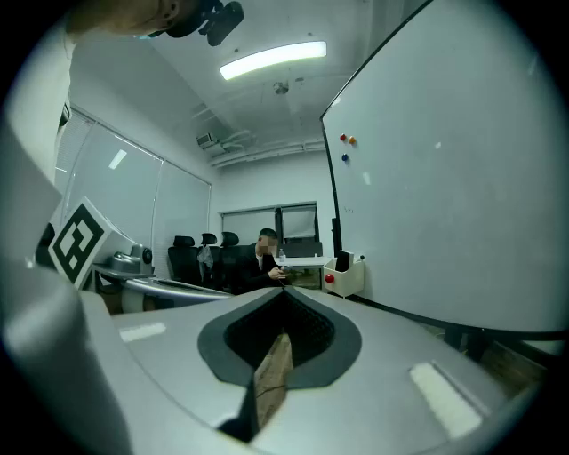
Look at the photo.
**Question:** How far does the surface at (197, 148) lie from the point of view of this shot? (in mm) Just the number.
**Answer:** 2259

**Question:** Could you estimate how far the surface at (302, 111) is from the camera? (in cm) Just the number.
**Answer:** 203

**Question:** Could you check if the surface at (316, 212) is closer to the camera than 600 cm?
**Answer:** yep

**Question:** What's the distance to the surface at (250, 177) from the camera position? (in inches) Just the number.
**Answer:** 109

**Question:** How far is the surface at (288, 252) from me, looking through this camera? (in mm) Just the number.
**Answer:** 2357

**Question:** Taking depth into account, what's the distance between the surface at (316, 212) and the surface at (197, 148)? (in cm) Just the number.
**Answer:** 274

